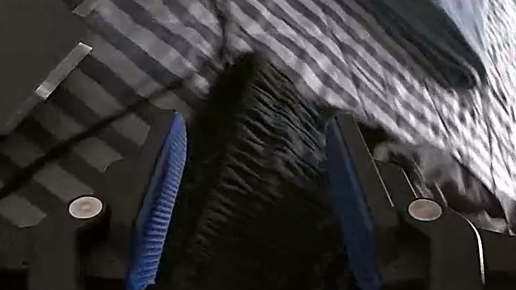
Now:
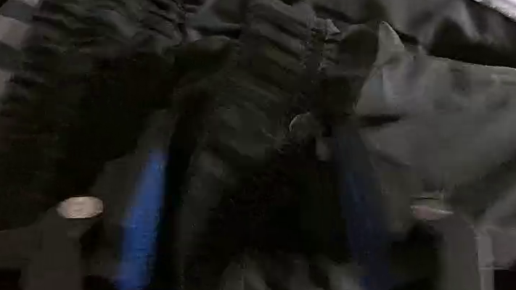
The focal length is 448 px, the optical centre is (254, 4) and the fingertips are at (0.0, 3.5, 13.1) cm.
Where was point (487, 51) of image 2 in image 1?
[467, 204]
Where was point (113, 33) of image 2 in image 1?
[290, 144]
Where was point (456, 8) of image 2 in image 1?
[455, 170]
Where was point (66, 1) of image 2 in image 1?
[260, 111]
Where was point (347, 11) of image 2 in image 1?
[406, 162]
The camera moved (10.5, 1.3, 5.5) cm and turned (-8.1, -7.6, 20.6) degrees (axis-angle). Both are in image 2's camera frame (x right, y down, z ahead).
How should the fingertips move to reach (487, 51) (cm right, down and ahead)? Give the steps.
In image 1: (467, 204)
Lens distortion: too large to triangulate
Estimated depth ≈ 19.7 cm
Right of the camera ≈ 11.4 cm
Down from the camera ≈ 2.3 cm
From the fingertips = (right, down, depth) − fingertips = (11.4, 2.3, 19.7) − (0.0, 3.5, 13.1) = (11.4, -1.2, 6.6) cm
If I closed now, would that point be between the fingertips? no
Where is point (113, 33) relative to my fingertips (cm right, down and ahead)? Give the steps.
In image 1: (290, 144)
Lens distortion: small
Without the rotation = (290, 144) rotated by (8.1, 7.6, -20.6) degrees = (384, 49)
Shift in x = 384 − 113 = 271 px
Pixels from centre = 384 − 254 = 130 px
Depth = (focal length × move right − pixels from centre × move ahead) ÷ shift = (448 × 10.5 − 130 × 5.5) ÷ 271 = (4704 − 715) ÷ 271 = 3989 ÷ 271 = 14.7 cm
Right of the camera ≈ -4.8 cm
Down from the camera ≈ 1.0 cm
From the fingertips = (right, down, depth) − fingertips = (-4.8, 1.0, 14.7) − (0.0, 3.5, 13.1) = (-4.8, -2.5, 1.6) cm
If I closed now, would that point be between the fingertips? no
